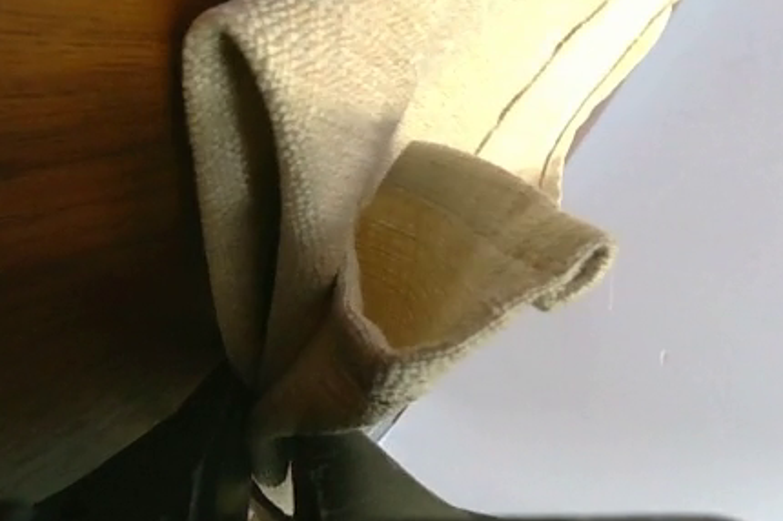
Which way must you shift to be aligned with the cloth at (441, 42): left or right? Right.
